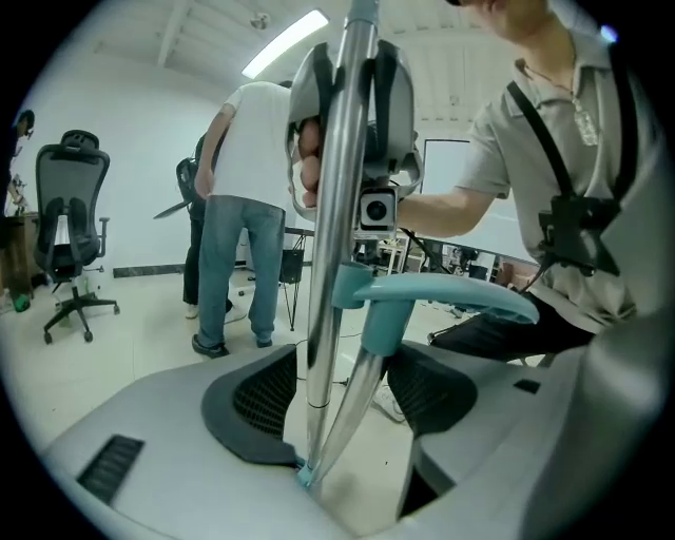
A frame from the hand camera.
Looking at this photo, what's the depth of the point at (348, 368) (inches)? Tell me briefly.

From the viewpoint of this photo, the point at (348, 368) is 33.4 in away.

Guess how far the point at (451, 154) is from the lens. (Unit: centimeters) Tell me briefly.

Looking through the camera, the point at (451, 154) is about 98.8 cm away.

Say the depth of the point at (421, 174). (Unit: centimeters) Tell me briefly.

From where the picture was taken, the point at (421, 174) is about 13.7 cm away.

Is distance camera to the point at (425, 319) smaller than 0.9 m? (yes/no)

no

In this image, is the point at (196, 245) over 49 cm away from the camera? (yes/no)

yes

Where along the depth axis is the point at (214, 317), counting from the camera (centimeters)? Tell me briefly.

From the viewpoint of this photo, the point at (214, 317) is 66.5 cm away.

